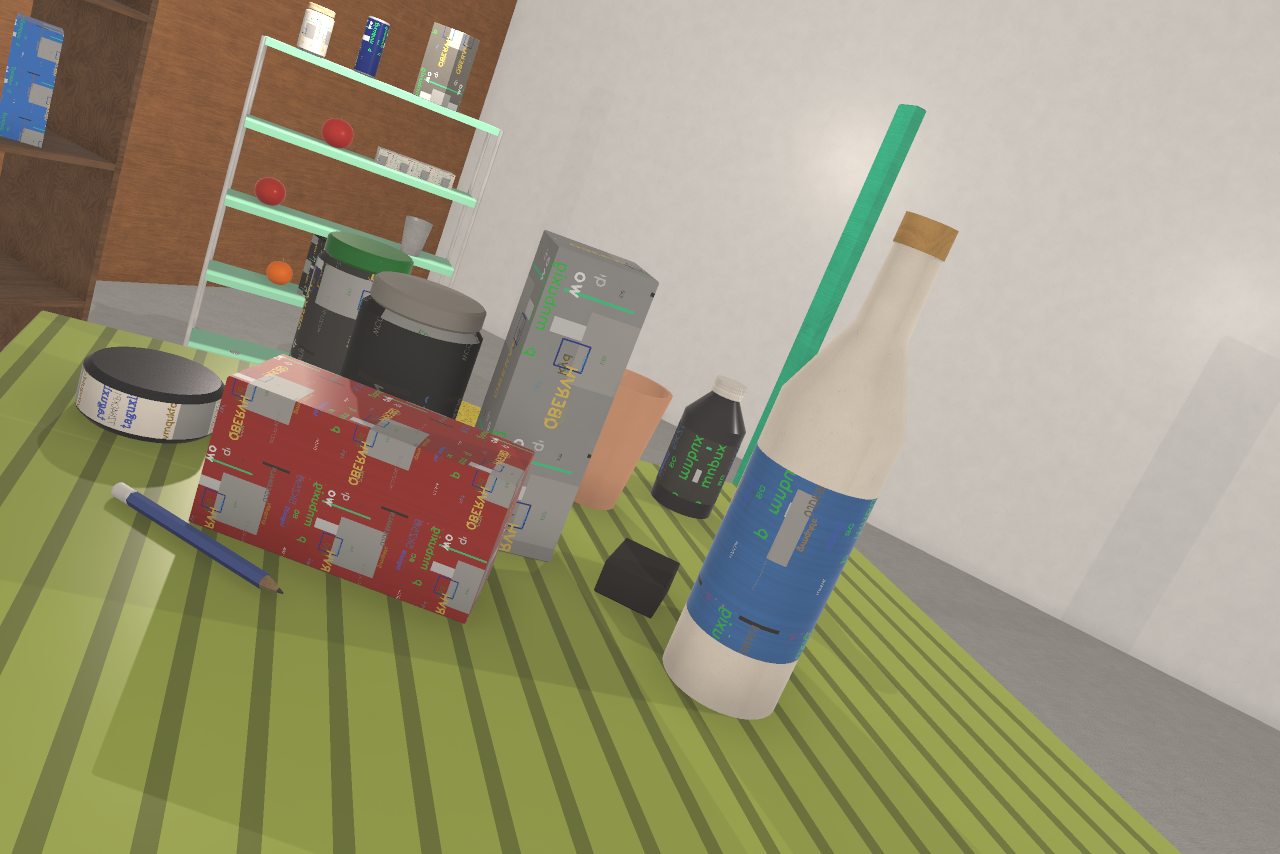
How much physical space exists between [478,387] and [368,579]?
3.117 m

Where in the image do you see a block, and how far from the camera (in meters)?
(637, 577), 0.604 meters

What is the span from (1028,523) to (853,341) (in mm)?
3475

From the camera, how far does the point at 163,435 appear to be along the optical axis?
574 millimetres

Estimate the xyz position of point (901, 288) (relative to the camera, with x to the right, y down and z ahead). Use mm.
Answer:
(141, -74, 485)

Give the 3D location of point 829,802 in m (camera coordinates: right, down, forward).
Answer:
(0.102, 0.202, 0.486)

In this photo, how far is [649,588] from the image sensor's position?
604 millimetres

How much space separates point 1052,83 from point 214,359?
3538 millimetres

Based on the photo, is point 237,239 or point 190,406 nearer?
point 190,406

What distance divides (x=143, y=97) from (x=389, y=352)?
2935mm

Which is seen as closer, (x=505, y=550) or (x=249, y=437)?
(x=249, y=437)

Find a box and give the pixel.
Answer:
[359,484]

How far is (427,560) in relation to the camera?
1.656 feet

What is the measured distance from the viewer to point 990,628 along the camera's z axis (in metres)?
3.194

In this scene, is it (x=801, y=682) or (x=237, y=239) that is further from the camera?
(x=237, y=239)

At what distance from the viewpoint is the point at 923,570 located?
3541mm

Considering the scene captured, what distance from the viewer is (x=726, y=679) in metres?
0.524

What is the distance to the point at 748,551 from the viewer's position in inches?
20.13

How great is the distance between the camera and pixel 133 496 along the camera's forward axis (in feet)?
1.622
